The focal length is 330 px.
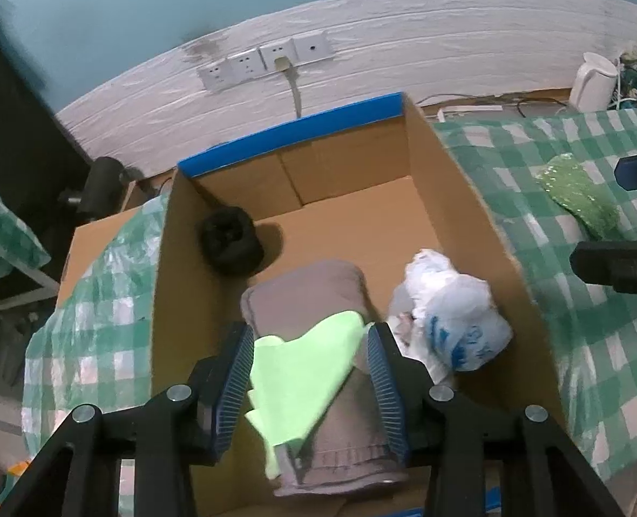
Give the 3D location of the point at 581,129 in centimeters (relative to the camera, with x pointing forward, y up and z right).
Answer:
(31.6, 16.8, 35.7)

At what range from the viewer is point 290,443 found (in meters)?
0.185

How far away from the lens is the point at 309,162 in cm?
31.2

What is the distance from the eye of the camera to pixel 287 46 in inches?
27.20

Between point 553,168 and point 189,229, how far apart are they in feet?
1.256

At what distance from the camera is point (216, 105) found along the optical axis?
2.674 feet

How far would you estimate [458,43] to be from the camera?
69.2 centimetres

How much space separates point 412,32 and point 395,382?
34.16 inches

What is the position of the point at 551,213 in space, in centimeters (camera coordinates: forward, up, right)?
(28.3, 4.4, 24.6)

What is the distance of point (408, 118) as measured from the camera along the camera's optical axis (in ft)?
0.881

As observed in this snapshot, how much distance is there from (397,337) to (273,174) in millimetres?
197

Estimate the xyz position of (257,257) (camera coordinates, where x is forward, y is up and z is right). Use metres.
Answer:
(0.325, 0.000, -0.060)

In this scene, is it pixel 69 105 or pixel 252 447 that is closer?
pixel 252 447

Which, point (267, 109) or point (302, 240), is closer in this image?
point (302, 240)

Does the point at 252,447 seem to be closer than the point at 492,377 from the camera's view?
No

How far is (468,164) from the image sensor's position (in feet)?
1.049

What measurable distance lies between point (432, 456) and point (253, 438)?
0.758 ft

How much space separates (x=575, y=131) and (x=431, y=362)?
376 mm

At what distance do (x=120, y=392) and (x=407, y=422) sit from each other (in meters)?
0.356

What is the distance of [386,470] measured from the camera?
171 mm

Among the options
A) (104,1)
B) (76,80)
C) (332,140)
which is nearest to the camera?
(332,140)

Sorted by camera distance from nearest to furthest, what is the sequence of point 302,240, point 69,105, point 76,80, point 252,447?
point 252,447, point 302,240, point 76,80, point 69,105

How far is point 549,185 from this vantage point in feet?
0.954
